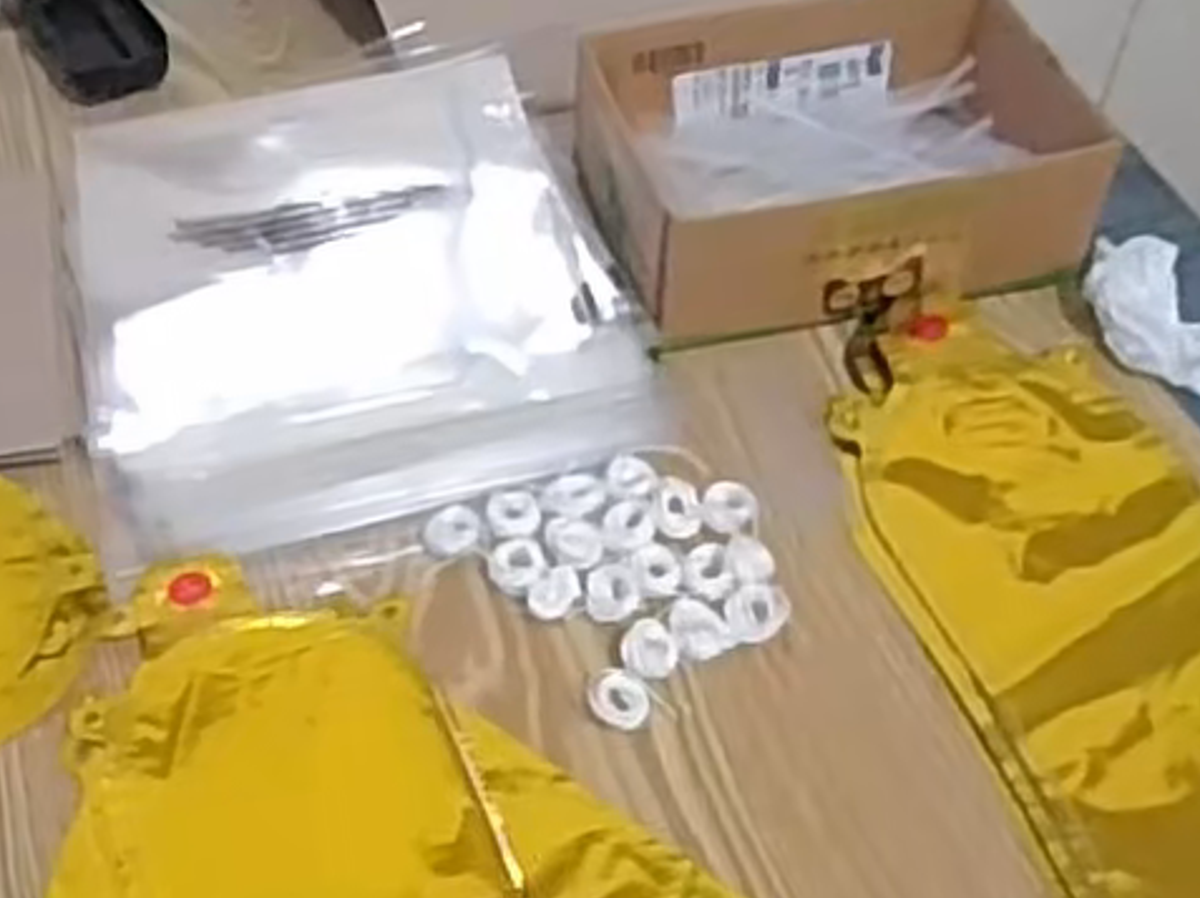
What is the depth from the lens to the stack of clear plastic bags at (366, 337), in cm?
67.6
